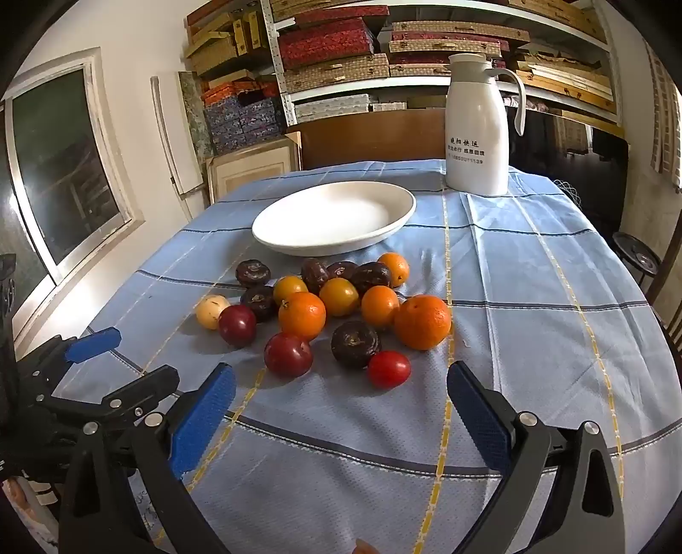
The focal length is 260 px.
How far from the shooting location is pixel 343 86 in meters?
1.009

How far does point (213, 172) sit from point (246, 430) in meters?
1.636

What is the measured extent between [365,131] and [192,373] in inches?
50.55

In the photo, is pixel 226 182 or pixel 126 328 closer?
pixel 126 328

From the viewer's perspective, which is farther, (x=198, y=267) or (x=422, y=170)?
(x=422, y=170)

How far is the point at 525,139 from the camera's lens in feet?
3.043

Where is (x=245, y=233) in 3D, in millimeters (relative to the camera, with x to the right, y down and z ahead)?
(-187, -109, 471)

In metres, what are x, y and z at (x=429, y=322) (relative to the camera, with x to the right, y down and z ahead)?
(0.066, 0.025, 0.193)

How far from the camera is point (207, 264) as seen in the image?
407 millimetres

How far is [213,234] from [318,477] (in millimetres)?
507

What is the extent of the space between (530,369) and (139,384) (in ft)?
0.900

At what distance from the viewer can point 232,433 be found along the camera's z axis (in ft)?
0.562

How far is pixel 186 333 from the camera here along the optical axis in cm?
27.6

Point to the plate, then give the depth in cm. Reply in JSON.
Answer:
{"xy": [335, 217], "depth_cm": 43.4}

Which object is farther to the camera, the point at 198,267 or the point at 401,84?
the point at 401,84

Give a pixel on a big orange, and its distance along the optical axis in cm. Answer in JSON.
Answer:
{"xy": [422, 322], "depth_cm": 19.5}

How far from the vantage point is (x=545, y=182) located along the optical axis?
0.451 metres

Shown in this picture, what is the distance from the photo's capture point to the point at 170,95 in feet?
3.157

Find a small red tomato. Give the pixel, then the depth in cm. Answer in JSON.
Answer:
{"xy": [389, 369], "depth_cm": 18.1}

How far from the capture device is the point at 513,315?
0.219 meters
